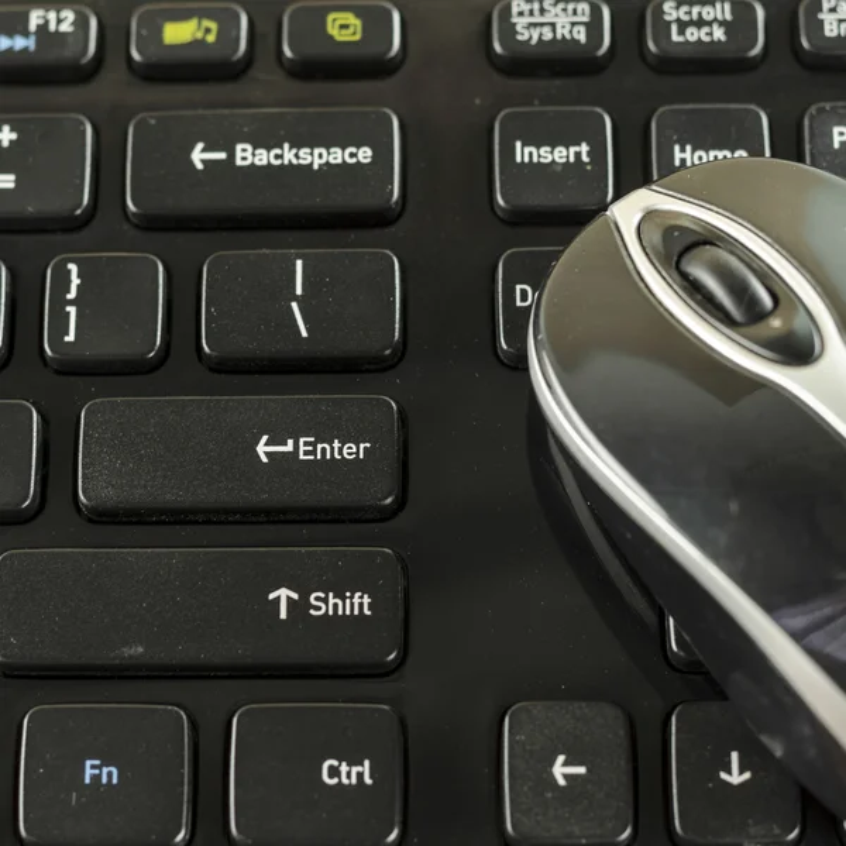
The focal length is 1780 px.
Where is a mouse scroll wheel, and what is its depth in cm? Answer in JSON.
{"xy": [726, 284], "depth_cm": 21.0}
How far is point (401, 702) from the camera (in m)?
0.215
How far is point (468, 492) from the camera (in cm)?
22.2
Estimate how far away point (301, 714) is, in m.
0.214
